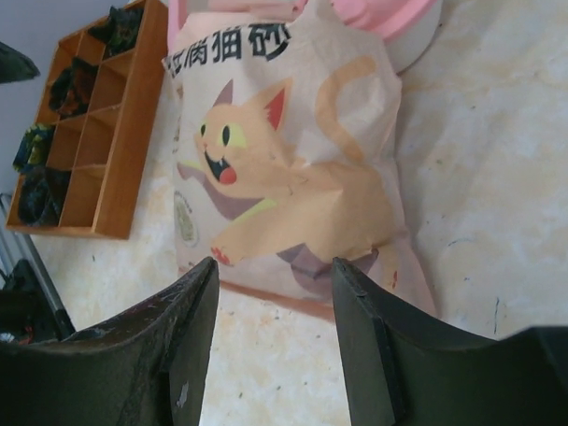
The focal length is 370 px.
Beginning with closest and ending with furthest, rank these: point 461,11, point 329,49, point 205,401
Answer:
point 329,49 → point 461,11 → point 205,401

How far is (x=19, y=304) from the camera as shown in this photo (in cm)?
52.3

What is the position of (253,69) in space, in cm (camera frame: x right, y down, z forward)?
(-1.9, -8.8, 22.4)

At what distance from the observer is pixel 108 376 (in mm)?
52

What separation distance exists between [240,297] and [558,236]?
0.263 meters

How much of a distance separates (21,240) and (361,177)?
64.8 centimetres

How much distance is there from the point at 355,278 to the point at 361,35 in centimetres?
17.8

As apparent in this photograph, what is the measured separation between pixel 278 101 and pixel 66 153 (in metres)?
0.476

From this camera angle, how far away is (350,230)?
0.796ft

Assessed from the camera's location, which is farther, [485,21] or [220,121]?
[485,21]

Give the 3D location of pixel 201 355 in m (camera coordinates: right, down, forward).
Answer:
(-0.026, 0.044, 0.113)

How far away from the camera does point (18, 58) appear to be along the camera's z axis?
25.1 centimetres

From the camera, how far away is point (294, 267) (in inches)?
10.27

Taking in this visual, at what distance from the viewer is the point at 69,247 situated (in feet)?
1.808

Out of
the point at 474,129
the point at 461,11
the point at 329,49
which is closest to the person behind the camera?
the point at 329,49

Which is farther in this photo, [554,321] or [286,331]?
[286,331]

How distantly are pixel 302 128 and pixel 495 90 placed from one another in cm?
16.6

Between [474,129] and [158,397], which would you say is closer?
[158,397]

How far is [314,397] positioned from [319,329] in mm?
54

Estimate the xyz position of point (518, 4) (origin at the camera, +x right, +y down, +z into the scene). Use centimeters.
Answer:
(18.6, -16.6, 28.7)

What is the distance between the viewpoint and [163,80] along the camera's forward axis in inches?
20.71

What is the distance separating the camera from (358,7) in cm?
25.1

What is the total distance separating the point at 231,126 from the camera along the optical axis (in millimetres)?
239
